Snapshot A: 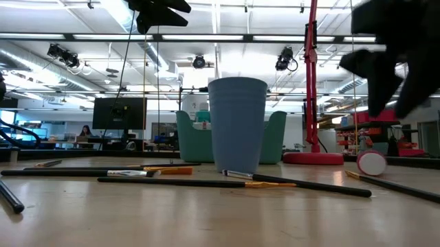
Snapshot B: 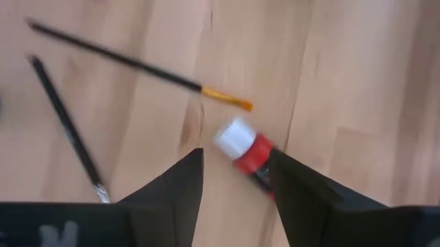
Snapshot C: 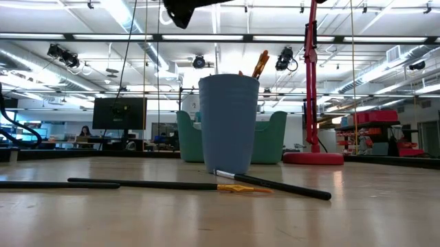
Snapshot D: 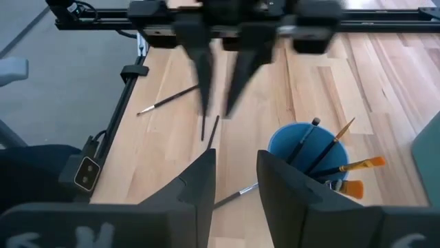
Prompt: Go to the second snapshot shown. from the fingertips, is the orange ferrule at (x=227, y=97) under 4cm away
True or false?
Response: False

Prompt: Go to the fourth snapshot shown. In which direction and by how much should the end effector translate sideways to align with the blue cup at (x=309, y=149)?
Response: The lateral move that lines the hand up with the blue cup at (x=309, y=149) is 10.5cm to the right.

